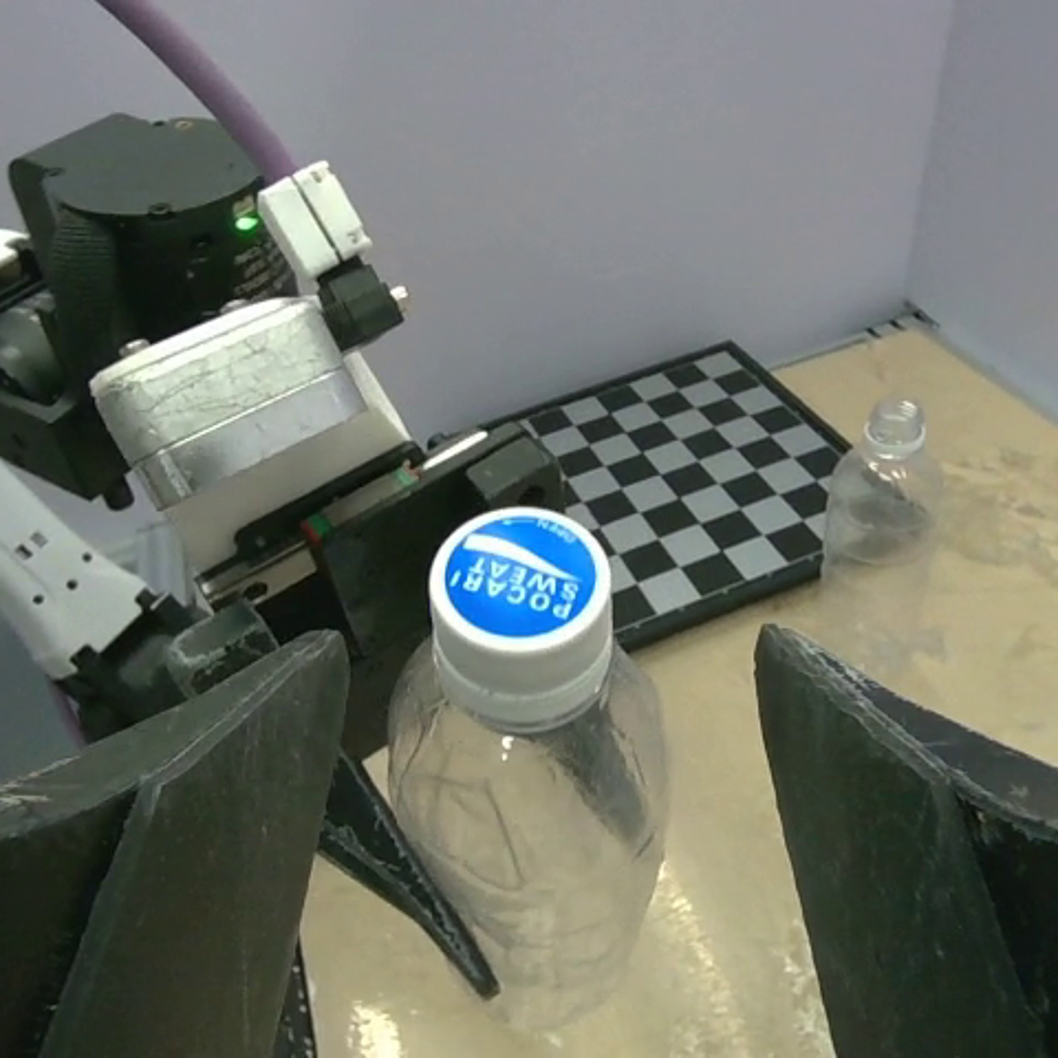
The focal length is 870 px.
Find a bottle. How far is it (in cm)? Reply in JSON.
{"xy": [887, 483], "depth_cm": 47.7}
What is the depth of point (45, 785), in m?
0.081
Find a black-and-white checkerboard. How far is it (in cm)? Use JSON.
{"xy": [697, 463], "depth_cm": 74.2}
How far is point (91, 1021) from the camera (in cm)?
6.9
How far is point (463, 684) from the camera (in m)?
0.143
